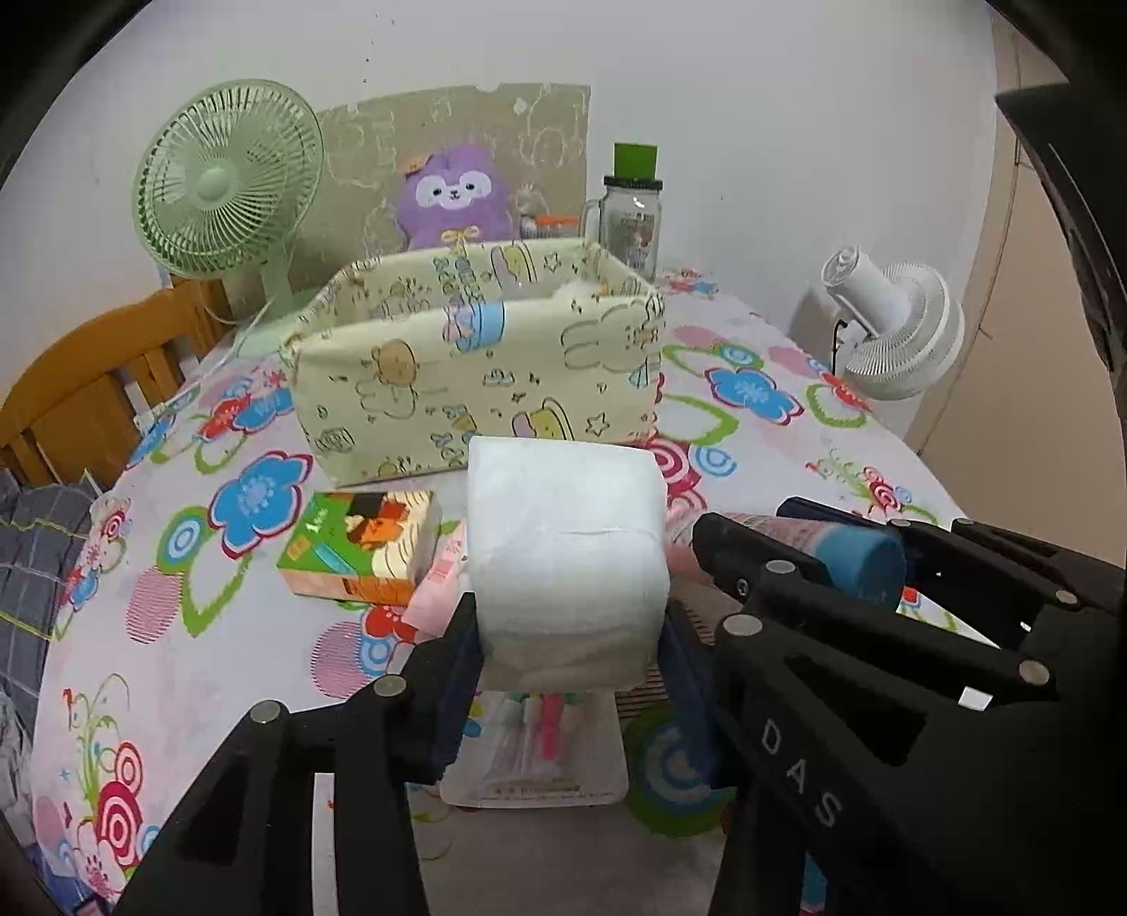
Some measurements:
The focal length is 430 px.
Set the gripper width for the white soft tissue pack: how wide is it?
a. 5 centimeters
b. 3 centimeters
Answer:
a
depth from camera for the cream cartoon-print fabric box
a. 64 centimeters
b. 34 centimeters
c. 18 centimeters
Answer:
c
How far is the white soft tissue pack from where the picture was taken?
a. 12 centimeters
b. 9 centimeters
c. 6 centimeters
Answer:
a
